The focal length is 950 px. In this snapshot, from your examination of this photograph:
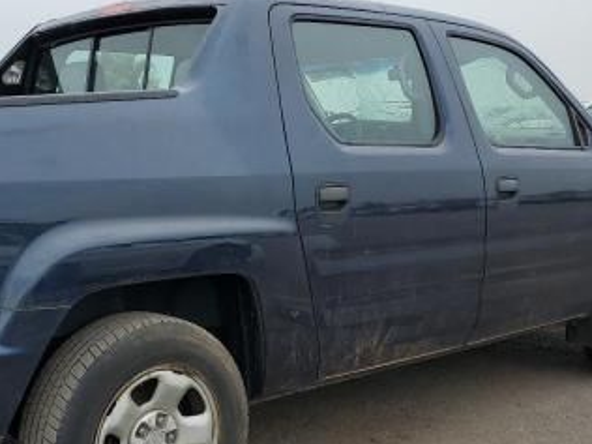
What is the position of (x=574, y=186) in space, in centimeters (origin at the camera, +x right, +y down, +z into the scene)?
(119, -15, 431)

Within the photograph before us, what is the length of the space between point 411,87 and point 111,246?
1.63m

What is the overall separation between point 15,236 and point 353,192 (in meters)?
1.25

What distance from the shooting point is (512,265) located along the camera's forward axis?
3.97 m

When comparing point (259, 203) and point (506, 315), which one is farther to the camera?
point (506, 315)

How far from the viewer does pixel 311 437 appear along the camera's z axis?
12.9ft

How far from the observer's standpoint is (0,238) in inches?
93.9

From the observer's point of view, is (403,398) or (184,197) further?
(403,398)

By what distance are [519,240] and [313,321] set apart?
1.21 meters

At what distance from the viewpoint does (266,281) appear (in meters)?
2.99

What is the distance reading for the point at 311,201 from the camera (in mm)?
3111

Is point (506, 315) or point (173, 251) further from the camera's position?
point (506, 315)

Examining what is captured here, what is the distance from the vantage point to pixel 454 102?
12.6ft

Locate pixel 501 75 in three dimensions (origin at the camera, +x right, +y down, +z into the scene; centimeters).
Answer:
(87, -62, 428)

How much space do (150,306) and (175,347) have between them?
290 millimetres

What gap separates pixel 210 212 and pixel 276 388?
69 cm

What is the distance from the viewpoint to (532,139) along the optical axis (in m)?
4.27

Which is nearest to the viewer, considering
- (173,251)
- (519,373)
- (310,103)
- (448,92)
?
(173,251)

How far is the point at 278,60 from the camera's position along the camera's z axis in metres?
3.17

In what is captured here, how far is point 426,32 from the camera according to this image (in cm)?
389

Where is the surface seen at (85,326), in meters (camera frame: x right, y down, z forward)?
(-0.61, 0.30, 2.68)

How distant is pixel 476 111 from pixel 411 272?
833 mm

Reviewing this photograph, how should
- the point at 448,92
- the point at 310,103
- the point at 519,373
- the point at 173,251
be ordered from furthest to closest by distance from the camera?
1. the point at 519,373
2. the point at 448,92
3. the point at 310,103
4. the point at 173,251
